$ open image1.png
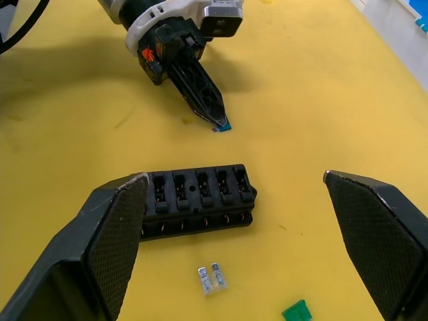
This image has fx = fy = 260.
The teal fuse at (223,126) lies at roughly 26.4 cm from the camera.
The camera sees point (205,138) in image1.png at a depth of 25.4 cm.
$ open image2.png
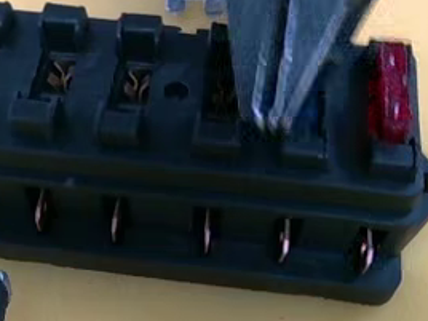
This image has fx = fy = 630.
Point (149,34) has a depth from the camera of 12.1 cm.
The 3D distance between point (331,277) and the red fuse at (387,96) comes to 3.4 cm.
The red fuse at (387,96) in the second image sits 10.9 cm from the camera.
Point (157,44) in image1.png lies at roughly 22.7 cm from the camera.
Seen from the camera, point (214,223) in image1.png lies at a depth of 19.8 cm.
